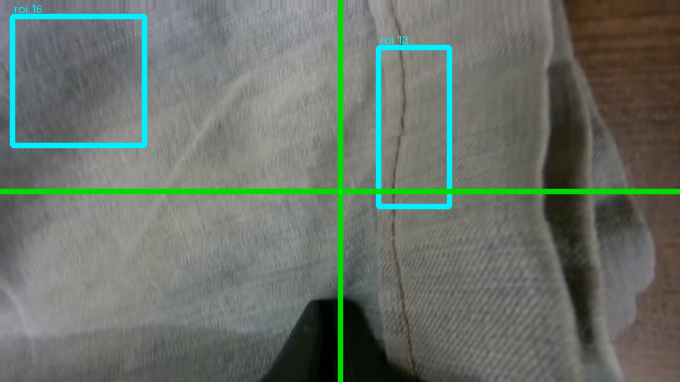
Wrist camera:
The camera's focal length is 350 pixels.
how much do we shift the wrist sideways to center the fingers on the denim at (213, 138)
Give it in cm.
Measured sideways from the fingers, the position of the denim at (213, 138) is 3.4 centimeters left.
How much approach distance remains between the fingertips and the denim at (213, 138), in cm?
Projected onto the approach axis, the distance from the fingertips to the denim at (213, 138) comes to 2.0 centimeters.
